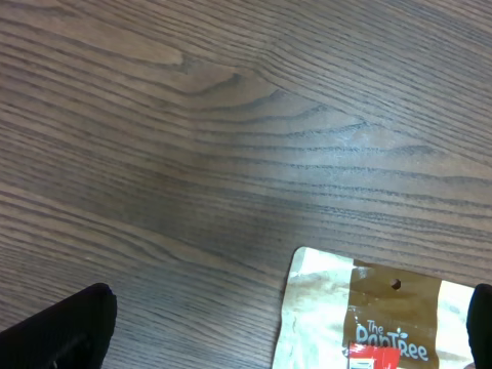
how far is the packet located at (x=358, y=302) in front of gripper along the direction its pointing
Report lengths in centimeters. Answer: 11.2 cm in the pointing direction.
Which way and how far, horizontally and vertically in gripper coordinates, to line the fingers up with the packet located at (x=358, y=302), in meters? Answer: You'd move 0.053 m right and 0.114 m down.
